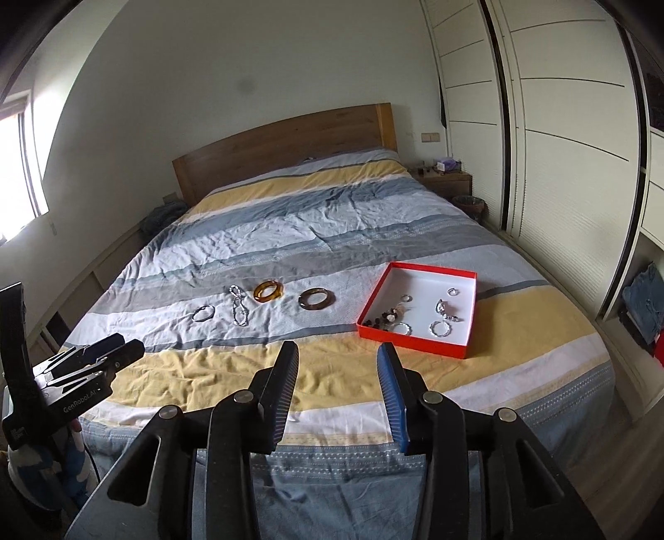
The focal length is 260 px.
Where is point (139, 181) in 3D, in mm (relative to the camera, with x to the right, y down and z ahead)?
(-1853, -947, 1720)

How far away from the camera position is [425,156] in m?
1.92

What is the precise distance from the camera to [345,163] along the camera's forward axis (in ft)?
5.22

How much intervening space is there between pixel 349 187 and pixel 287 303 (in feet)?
3.21

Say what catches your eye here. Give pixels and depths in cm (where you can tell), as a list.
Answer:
- nightstand [446,181]: 167.1 cm
- silver chain bracelet [238,308]
- brown ring bangle [316,299]
- window [17,166]
- amber ring bangle [269,291]
- silver bangle [203,312]

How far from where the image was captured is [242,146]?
1.71 m

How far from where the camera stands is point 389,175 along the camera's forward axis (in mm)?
1443

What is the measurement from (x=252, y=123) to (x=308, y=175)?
74.4 cm

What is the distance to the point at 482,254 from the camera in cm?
61.2

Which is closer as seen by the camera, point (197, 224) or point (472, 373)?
point (472, 373)

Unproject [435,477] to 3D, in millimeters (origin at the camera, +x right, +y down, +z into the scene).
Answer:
(23, 46, 44)

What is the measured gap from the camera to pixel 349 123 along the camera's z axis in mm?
1686

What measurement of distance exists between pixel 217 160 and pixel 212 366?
6.160ft

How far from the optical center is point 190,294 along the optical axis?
720mm

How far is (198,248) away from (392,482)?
1129 millimetres

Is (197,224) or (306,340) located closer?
(306,340)

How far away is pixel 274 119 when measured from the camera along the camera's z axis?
166.7 cm

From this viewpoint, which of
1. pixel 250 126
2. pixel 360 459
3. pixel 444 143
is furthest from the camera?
pixel 444 143
